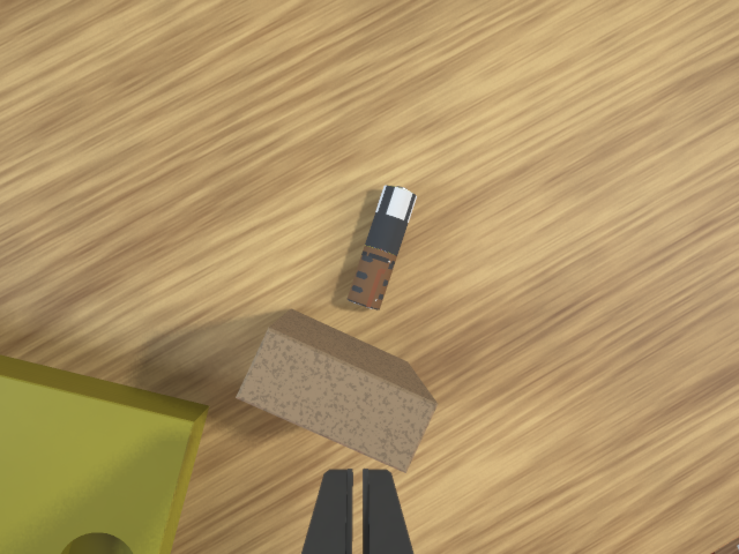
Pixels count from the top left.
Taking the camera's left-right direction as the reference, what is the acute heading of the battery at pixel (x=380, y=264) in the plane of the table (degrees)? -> 72
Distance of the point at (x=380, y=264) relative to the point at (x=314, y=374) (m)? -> 0.07
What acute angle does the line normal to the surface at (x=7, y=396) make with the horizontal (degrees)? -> 90
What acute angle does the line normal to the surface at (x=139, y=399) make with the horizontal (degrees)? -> 0
